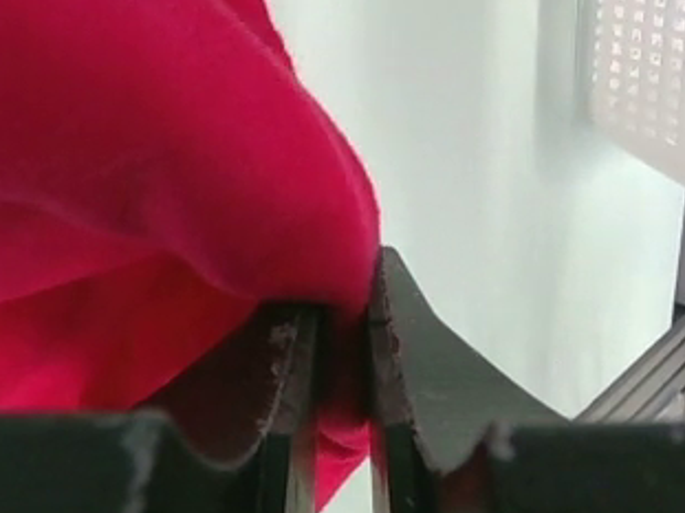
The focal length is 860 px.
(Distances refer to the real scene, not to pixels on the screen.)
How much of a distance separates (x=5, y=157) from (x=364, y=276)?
0.058 meters

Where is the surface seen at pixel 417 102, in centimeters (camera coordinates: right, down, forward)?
(3.5, -7.2, 39.4)

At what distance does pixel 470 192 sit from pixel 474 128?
35mm

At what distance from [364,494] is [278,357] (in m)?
0.380

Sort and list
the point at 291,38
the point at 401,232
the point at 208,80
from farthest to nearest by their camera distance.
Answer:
the point at 401,232
the point at 291,38
the point at 208,80

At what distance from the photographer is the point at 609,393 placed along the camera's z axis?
2.181ft

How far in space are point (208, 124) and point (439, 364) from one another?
48mm

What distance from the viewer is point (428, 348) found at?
3.86 inches

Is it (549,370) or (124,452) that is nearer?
(124,452)

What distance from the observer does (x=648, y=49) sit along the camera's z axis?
455 millimetres

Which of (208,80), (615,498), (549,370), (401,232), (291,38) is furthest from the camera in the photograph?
(549,370)

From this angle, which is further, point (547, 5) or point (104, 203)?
point (547, 5)

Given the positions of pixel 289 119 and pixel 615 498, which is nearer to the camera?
pixel 615 498

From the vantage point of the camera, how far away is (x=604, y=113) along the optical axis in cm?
50.2

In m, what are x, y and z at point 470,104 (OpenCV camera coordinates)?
(0.064, -0.076, 0.425)

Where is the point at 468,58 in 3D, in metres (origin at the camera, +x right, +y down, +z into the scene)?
(0.061, -0.097, 0.412)

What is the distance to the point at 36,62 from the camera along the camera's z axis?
0.395 feet

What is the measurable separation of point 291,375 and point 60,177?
0.059 metres

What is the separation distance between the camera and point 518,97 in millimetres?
456

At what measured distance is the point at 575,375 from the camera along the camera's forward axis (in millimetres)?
612

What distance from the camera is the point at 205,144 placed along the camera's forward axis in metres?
0.118

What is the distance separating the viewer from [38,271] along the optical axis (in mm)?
161
